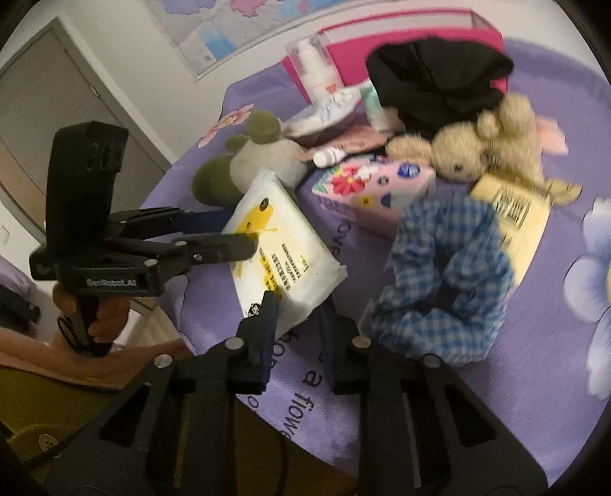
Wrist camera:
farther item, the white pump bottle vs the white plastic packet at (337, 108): the white pump bottle
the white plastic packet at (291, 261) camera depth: 13.1 cm
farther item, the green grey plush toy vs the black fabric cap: the green grey plush toy
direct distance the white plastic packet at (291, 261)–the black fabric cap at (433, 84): 13.4 cm
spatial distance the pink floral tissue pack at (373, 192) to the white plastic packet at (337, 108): 8.4 cm
